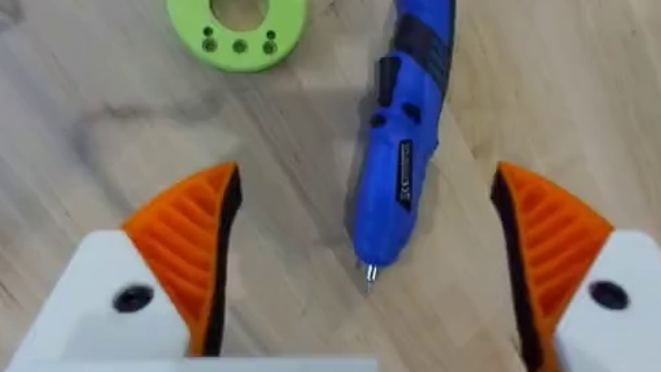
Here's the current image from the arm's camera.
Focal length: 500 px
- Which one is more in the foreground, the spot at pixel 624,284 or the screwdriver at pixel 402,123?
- The spot at pixel 624,284.
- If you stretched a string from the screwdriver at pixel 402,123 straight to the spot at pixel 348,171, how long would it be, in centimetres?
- 6.3 cm.
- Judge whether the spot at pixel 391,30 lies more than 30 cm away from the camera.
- Yes.
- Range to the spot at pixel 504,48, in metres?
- 0.385 m.
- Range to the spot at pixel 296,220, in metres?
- 0.377 m.
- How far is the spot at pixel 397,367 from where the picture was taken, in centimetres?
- 42.0 cm.
